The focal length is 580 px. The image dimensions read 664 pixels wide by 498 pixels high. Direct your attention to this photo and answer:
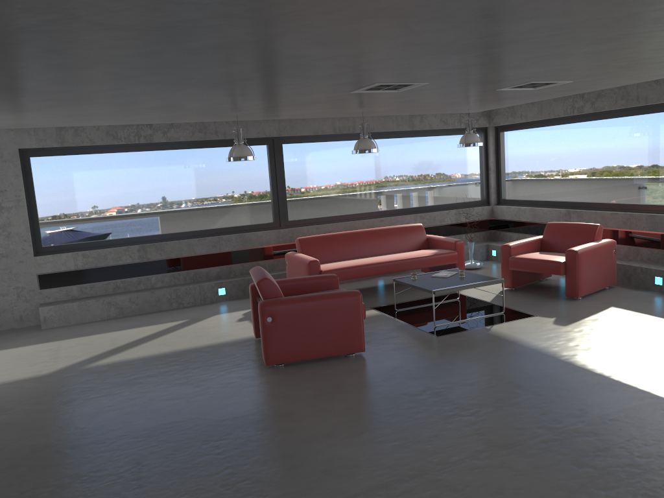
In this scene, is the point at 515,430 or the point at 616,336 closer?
the point at 515,430

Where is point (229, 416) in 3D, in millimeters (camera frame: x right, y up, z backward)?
(-825, -1346, -4617)

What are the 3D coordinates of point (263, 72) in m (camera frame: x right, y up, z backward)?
(-0.50, 1.30, -4.23)

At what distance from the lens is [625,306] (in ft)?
22.9

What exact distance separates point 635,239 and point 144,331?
691 centimetres

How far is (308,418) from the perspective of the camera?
14.7 feet

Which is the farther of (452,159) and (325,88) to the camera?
(452,159)

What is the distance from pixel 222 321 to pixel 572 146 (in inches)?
244

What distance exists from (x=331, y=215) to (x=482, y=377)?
530 cm

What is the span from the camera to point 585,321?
6.50m

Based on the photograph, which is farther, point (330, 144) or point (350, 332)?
point (330, 144)

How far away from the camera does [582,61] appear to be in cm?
478

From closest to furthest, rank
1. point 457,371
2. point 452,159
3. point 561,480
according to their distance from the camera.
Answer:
1. point 561,480
2. point 457,371
3. point 452,159

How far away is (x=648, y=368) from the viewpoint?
4998mm

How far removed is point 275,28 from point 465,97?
454cm

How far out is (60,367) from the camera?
6.16m

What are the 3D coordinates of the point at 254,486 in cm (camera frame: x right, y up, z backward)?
(-48, -147, -357)

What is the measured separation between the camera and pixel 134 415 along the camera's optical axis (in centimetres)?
476

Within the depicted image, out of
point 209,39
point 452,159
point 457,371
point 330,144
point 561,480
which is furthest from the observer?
point 452,159

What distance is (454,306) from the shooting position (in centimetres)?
756

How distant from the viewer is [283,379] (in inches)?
211

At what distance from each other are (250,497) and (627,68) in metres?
4.94

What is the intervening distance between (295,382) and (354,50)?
2986 millimetres
